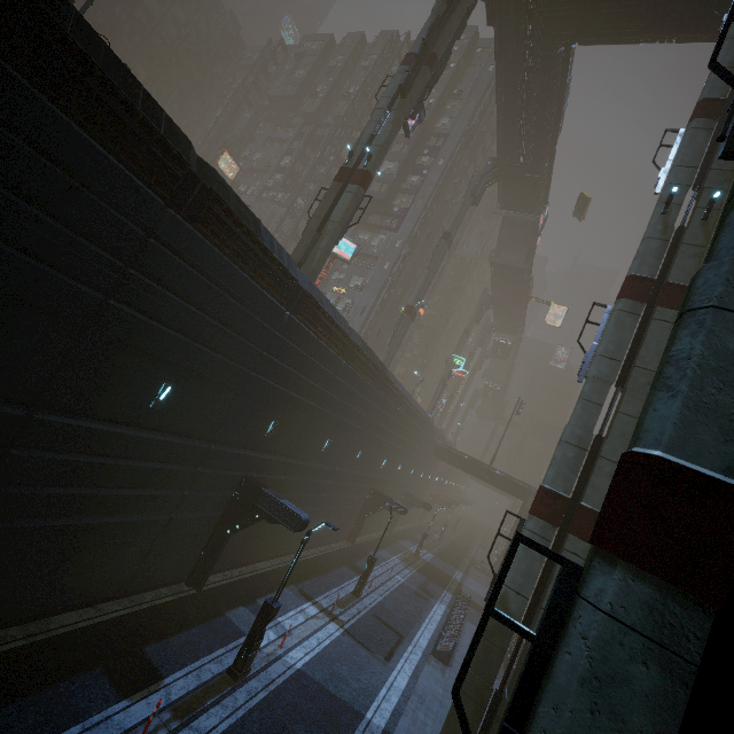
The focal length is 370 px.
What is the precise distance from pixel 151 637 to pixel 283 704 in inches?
191

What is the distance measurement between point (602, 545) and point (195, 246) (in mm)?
11319

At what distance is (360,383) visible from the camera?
2292 cm

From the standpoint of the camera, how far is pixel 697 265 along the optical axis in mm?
13789

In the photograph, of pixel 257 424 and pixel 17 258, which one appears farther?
pixel 257 424

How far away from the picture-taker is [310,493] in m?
22.9

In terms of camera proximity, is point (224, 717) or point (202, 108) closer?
point (224, 717)

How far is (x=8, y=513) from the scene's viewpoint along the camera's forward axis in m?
8.94

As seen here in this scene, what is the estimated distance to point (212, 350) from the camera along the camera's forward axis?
498 inches

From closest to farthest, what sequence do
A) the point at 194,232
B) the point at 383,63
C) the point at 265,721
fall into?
the point at 194,232 < the point at 265,721 < the point at 383,63

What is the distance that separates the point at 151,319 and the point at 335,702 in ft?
47.8

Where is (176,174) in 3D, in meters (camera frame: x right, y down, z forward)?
(-5.21, -5.24, 10.02)

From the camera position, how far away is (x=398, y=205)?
44656mm

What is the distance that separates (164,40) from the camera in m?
57.7

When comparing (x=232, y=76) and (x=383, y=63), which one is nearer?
(x=383, y=63)

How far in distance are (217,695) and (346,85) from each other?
6487cm

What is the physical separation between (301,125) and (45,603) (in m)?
62.6

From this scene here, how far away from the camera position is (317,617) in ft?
58.5

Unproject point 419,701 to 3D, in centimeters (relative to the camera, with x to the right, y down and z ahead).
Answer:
(222, 1420, 1559)

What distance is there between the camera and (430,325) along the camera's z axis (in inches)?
2562

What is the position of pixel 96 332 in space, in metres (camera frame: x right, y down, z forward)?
(-6.89, -0.89, 9.36)

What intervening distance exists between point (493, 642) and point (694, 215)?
17.6 m

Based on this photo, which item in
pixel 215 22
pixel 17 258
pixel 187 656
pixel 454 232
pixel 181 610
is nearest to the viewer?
pixel 17 258
